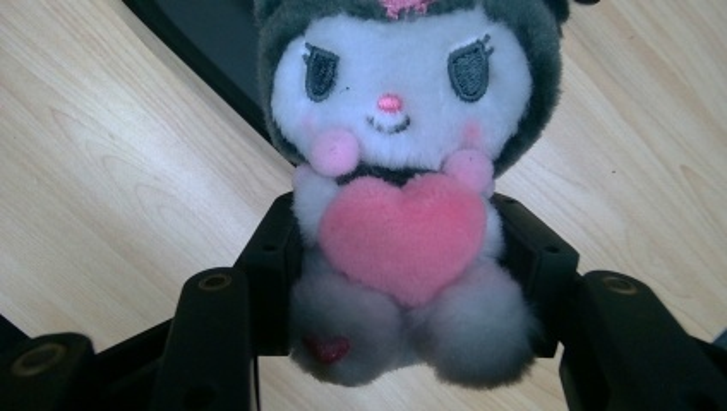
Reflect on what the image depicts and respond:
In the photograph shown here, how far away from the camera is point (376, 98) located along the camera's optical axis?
0.230 feet

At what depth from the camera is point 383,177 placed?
75 millimetres

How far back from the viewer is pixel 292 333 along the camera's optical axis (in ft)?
0.25

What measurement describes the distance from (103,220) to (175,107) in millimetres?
97

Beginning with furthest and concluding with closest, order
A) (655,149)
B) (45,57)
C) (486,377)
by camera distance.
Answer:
(655,149) > (45,57) > (486,377)

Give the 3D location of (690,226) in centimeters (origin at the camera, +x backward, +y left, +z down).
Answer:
(-28.0, -24.9, 1.5)

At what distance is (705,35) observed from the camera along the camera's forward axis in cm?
26.5

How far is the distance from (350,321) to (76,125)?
28.1 centimetres

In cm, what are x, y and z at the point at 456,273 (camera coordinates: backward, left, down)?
(-7.4, -1.9, 1.3)

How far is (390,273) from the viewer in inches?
2.88

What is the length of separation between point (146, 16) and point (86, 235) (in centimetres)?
15.9

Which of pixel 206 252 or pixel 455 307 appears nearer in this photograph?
pixel 455 307

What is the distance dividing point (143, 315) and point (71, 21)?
21.0 cm

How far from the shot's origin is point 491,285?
0.07 metres

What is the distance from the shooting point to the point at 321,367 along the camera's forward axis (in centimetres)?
7.4

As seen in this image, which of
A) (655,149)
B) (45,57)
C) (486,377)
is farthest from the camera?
(655,149)

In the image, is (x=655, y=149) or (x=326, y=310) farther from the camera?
(x=655, y=149)

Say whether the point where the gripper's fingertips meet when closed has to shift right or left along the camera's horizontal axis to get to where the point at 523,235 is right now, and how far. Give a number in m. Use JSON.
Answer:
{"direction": "right", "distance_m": 0.026}

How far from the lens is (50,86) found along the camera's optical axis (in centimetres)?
25.4

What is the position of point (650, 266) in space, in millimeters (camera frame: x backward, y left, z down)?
(-282, -221, 46)

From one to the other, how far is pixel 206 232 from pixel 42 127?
0.436ft

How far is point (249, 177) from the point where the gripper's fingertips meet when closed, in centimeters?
17.9

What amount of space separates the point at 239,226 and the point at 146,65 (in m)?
0.13

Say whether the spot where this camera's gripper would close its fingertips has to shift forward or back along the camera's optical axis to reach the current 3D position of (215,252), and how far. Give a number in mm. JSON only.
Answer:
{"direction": "forward", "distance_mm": 158}

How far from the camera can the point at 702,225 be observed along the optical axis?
0.920ft

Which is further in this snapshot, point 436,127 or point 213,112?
point 213,112

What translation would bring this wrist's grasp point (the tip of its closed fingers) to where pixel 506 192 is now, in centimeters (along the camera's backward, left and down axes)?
(-16.0, -9.7, -1.8)
